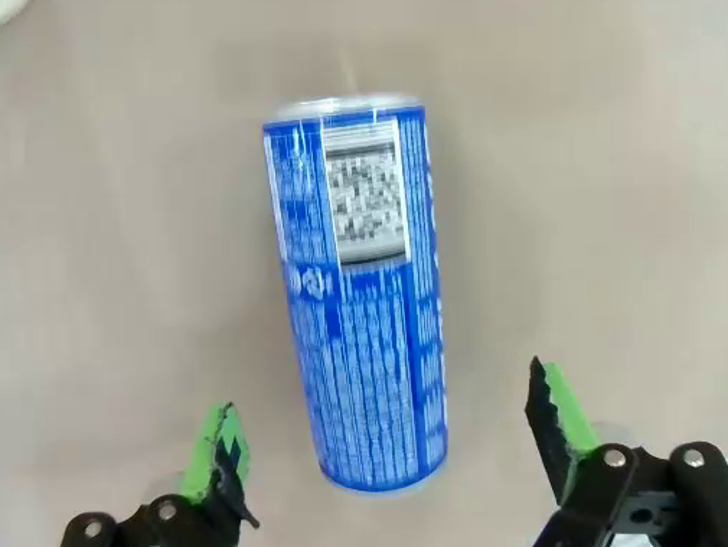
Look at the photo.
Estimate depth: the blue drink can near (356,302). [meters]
~0.152 meters
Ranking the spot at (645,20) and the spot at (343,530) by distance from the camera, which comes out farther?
The spot at (343,530)
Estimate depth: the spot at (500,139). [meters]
~0.195 meters
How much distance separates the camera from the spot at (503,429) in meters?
~0.233 meters
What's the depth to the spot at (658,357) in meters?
~0.235 meters
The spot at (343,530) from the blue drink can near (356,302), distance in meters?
~0.149 meters
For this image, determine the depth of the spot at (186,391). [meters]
~0.210 meters
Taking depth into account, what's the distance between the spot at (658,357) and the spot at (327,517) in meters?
~0.183 meters
